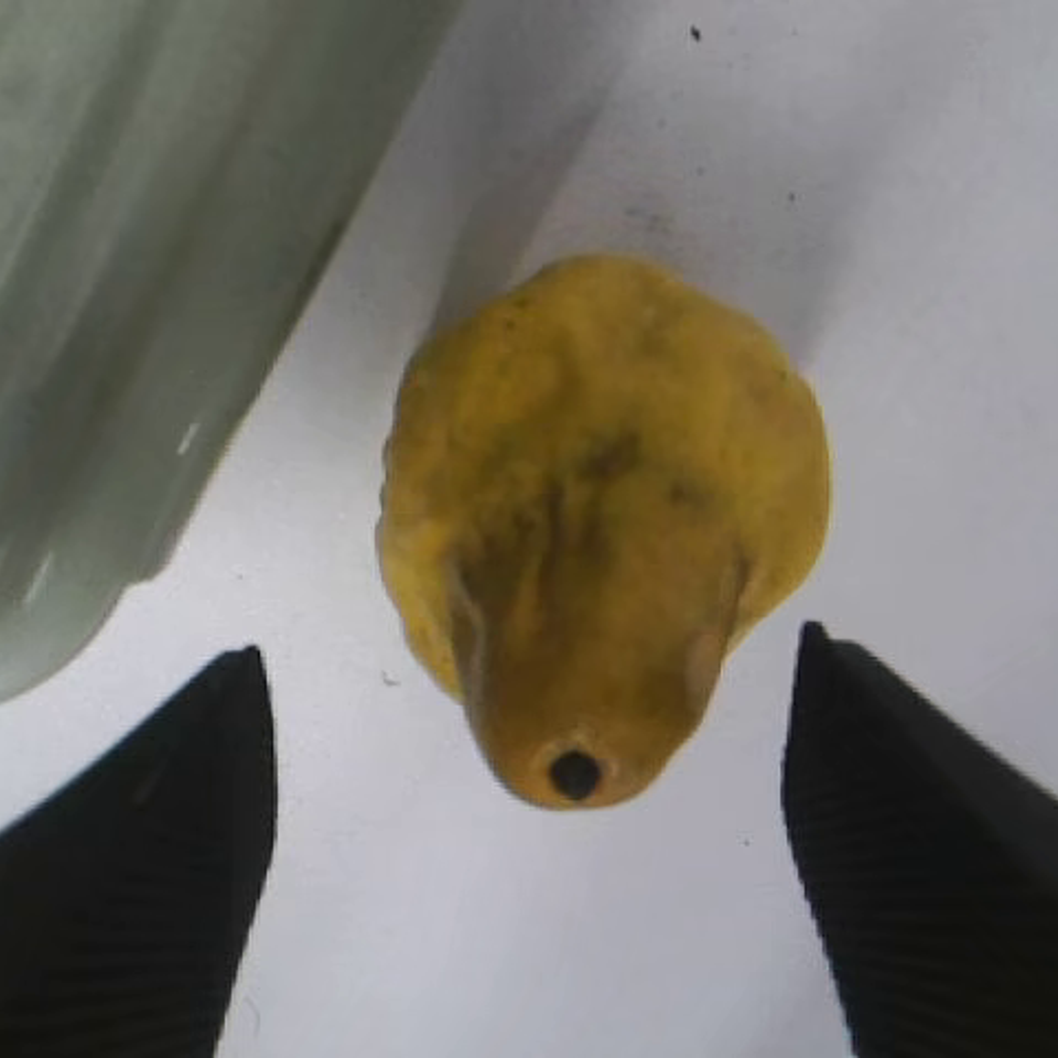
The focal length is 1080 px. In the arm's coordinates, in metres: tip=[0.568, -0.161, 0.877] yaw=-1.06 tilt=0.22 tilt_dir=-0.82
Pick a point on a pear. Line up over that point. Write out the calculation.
Pear: pixel (598, 505)
Where the gripper would land: (536, 715)
Gap right in the picture ≈ 0.012 m
Gap up in the picture ≈ 0.017 m
Picture right, in the arm's axes = (cos(yaw), sin(yaw)) = (cos(-1.06), sin(-1.06)) = (0.489, -0.872)
Picture up, in the arm's axes = (-sin(yaw), cos(yaw)) = (0.872, 0.489)
Move = gap right · picture right + gap up · picture up = 0.012 · (0.489, -0.872) + 0.017 · (0.872, 0.489) = (0.021, -0.002) m
Target = tip + move = (0.568, -0.161) + (0.021, -0.002) = (0.589, -0.163) m
Length of the move = √(0.021² + (-0.002)²) = 0.021 m
Lined up to begin with (within 0.02 m)? 0.021 ≥ 0.02, so no
